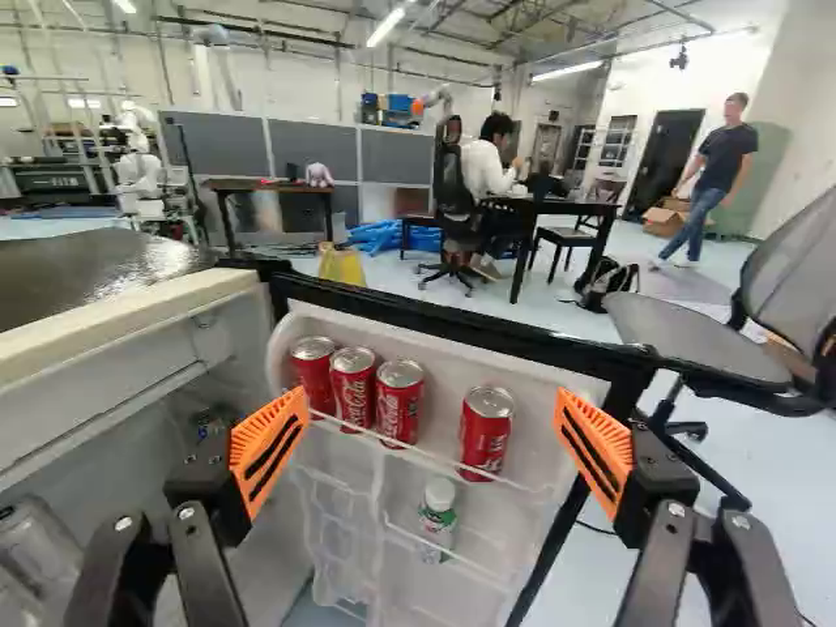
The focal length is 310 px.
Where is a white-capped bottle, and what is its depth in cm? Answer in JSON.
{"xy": [438, 519], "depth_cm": 41.0}
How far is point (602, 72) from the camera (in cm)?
666.3
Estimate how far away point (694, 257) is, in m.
4.029
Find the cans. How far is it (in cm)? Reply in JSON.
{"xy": [399, 404], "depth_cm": 35.1}
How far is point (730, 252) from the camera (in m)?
4.837
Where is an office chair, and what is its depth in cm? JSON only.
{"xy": [699, 342], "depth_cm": 89.1}
